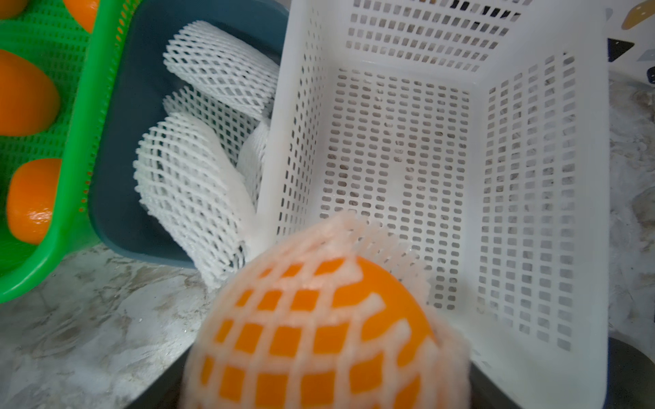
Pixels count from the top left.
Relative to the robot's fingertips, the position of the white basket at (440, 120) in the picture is higher.
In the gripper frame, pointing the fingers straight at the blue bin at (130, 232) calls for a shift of 18 cm to the left and 3 cm down.
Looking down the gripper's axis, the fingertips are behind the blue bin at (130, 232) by 11 cm.
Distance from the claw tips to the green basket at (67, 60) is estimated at 39 cm.
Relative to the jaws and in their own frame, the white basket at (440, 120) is 15 cm to the right, 5 cm up and 24 cm forward.
